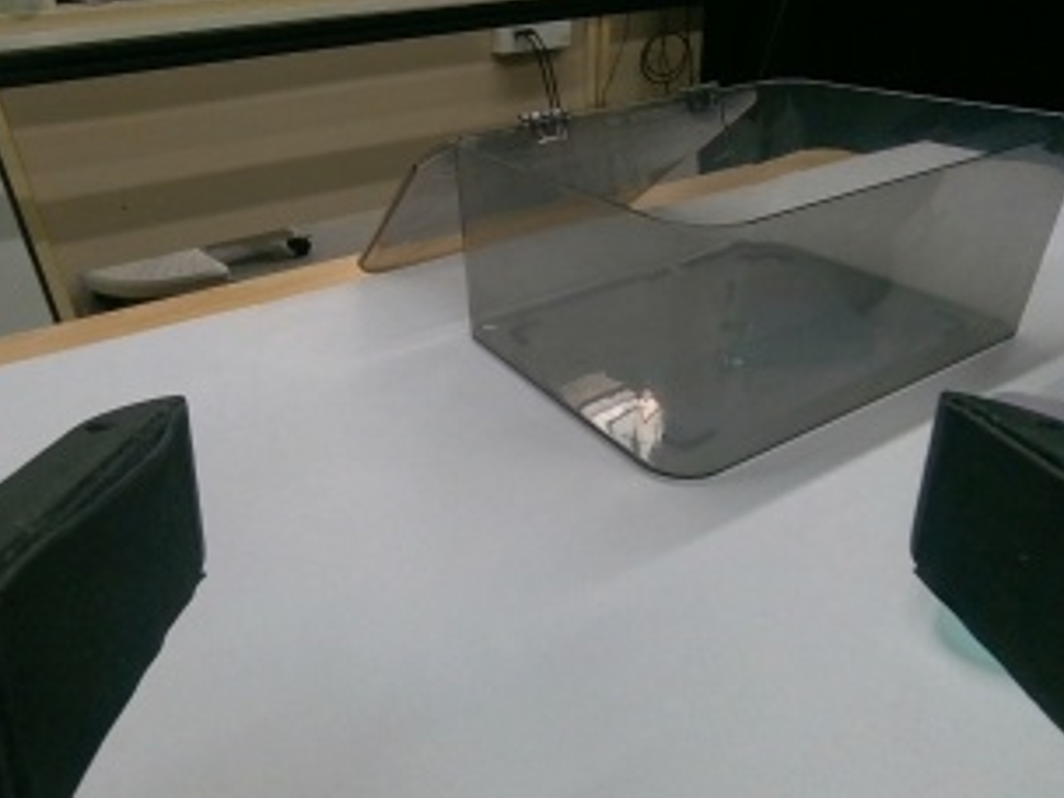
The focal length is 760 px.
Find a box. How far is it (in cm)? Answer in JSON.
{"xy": [754, 246], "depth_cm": 23.5}
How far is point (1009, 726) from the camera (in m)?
0.188
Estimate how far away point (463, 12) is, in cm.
113.6
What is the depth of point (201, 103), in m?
1.313
